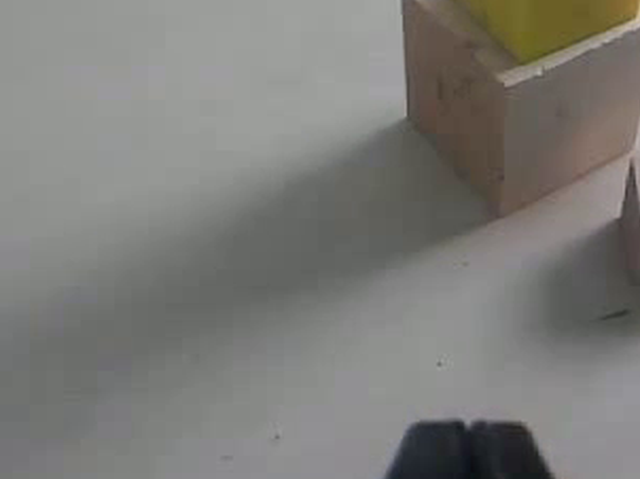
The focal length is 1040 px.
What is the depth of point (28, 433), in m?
0.397
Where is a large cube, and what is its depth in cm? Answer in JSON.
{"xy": [520, 130], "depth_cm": 43.3}
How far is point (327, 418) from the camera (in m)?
0.403
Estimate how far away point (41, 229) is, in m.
0.462
